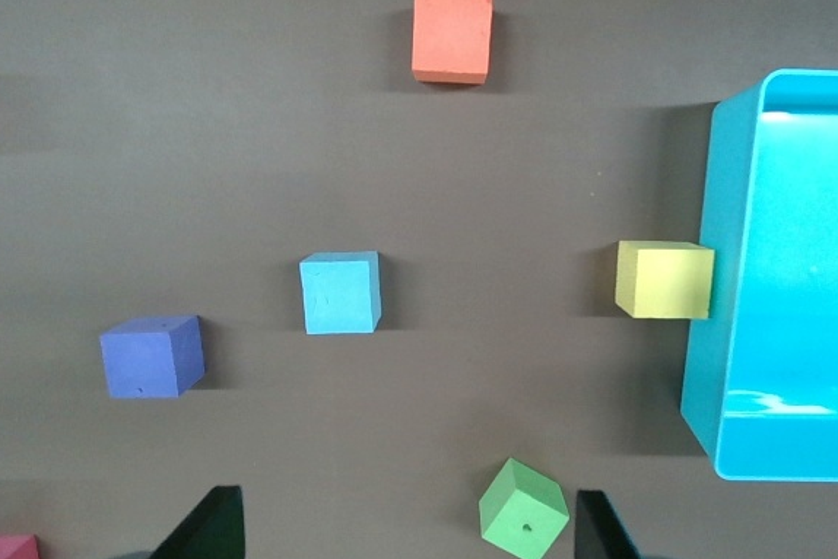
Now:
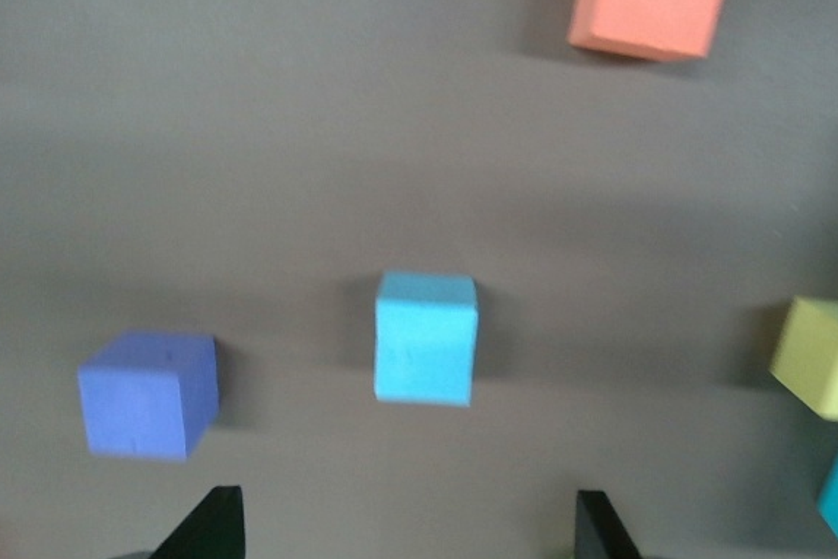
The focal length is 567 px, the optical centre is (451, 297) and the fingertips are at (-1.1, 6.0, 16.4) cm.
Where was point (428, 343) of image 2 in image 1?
[339, 289]
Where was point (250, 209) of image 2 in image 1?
[214, 216]
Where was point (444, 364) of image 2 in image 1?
[353, 303]
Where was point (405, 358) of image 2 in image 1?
[324, 301]
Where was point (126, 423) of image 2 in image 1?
[134, 372]
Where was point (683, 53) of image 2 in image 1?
[474, 74]
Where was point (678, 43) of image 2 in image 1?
[469, 69]
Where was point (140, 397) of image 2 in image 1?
[143, 350]
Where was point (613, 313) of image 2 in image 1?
[483, 266]
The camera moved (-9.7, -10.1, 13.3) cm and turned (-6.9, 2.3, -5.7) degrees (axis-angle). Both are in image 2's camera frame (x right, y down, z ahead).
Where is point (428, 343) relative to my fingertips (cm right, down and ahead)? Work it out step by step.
Same point in image 1: (339, 289)
Lens distortion: small
With the camera's turn undone = (339, 289) rotated by (6.9, -2.3, 5.7) degrees = (319, 207)
Disparity in y = 207 - 343 = -136 px
Pixels from centre = 207 - 297 = -90 px
Depth = (focal length * move down - pixels from centre * move ahead) / disparity = (567 * (-10.1) - (-90) * 13.3) / (-136) = (-5726.7 - (-1197)) / (-136) = -4529.7 / (-136) = 33.3 cm
Right of the camera = (x - centre x) * depth / focal length = (428 - 451) * 33.3 / 567 = -1.4 cm
Down from the camera = (y - centre y) * depth / focal length = (343 - 297) * 33.3 / 567 = 2.7 cm
Offset = (right, down, depth) - fingertips = (-1.4, 2.7, 33.3) - (-1.1, 6.0, 16.4) = (-0.3, -3.3, 16.9) cm
Is that point where the fingertips would close? no
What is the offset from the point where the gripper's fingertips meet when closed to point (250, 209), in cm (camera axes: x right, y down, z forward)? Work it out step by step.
Same point in image 1: (214, 216)
Lens distortion: small
With the camera's turn undone = (214, 216) rotated by (6.9, -2.3, 5.7) degrees = (193, 117)
Disparity in y = 117 - 209 = -92 px
Pixels from centre = 117 - 297 = -180 px
Depth = (focal length * move down - pixels from centre * move ahead) / disparity = (567 * (-10.1) - (-180) * 13.3) / (-92) = (-5726.7 - (-2394)) / (-92) = -3332.7 / (-92) = 36.2 cm
Right of the camera = (x - centre x) * depth / focal length = (250 - 451) * 36.2 / 567 = -12.8 cm
Down from the camera = (y - centre y) * depth / focal length = (209 - 297) * 36.2 / 567 = -5.6 cm
Offset = (right, down, depth) - fingertips = (-12.8, -5.6, 36.2) - (-1.1, 6.0, 16.4) = (-11.7, -11.6, 19.8) cm
Is that point where the fingertips would close? no
